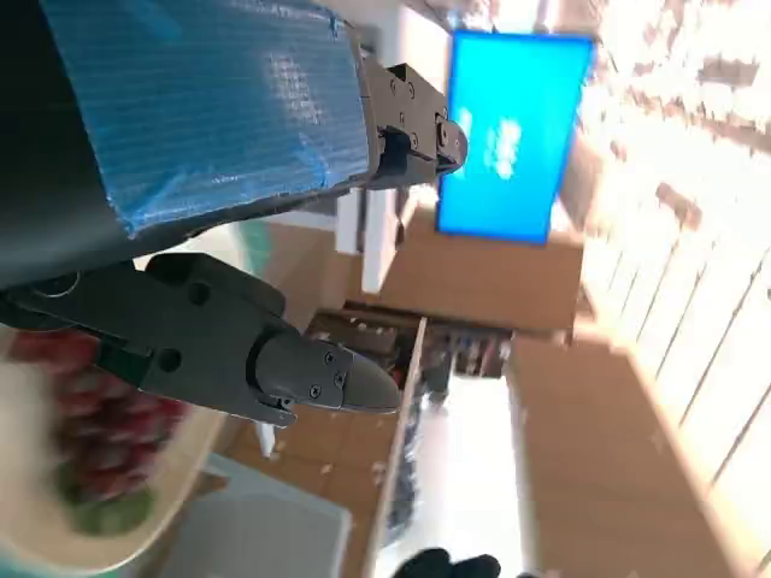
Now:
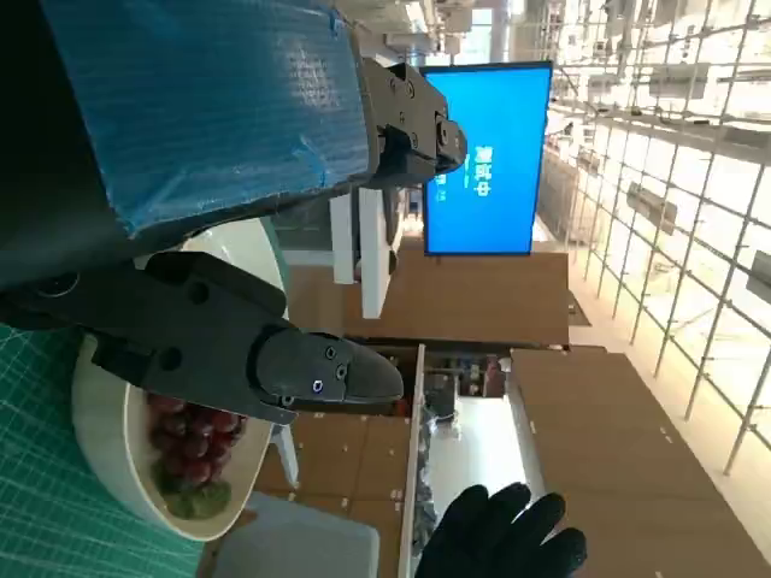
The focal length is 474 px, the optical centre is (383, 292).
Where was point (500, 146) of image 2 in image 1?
[529, 126]
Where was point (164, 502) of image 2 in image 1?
[64, 518]
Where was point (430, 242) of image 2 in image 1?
[442, 219]
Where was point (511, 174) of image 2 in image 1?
[537, 157]
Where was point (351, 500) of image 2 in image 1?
[333, 466]
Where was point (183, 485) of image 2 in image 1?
[90, 498]
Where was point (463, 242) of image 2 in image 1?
[475, 224]
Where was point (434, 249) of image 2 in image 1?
[445, 228]
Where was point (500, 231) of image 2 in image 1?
[516, 217]
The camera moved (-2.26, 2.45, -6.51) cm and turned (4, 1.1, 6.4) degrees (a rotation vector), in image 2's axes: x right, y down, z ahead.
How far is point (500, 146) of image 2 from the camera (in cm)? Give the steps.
Same point in image 1: (529, 126)
Lens distortion: small
With the camera's turn undone = (529, 126) rotated by (-4, -1.1, -6.4) degrees = (499, 149)
Disparity in y = 149 - 146 = 3 px, too small to triangulate
Estimated depth ≈ 129.5 cm
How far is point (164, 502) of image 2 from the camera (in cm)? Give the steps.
Same point in image 1: (64, 518)
Lens distortion: small
With the camera's turn undone = (64, 518) rotated by (-4, -1.1, -6.4) degrees = (68, 601)
Disparity in y = 601 - 502 = 99 px
Pixels from centre = 601 - 292 = 309 px
Depth = (focal length × move down - pixels from centre × move ahead) / disparity = (474 × 2.45 - 309 × (-6.51)) / 99 = (1161.3 - (-2011.59)) / 99 = 3172.89 / 99 = 32.0 cm
